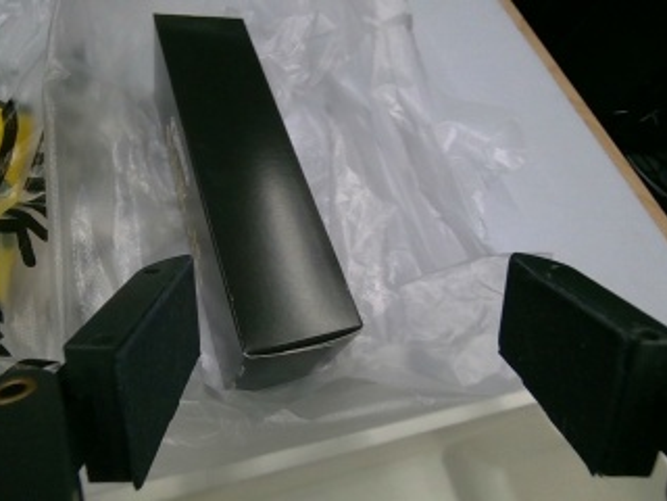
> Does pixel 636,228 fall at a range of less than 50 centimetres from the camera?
Yes.
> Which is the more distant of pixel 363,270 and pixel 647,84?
pixel 647,84
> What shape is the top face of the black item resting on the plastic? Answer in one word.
Rectangle
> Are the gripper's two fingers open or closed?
Open, spread apart
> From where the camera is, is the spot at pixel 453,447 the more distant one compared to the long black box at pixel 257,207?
Yes.
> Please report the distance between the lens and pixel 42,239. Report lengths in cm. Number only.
18.5
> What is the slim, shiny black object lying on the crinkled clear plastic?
It is a black box.
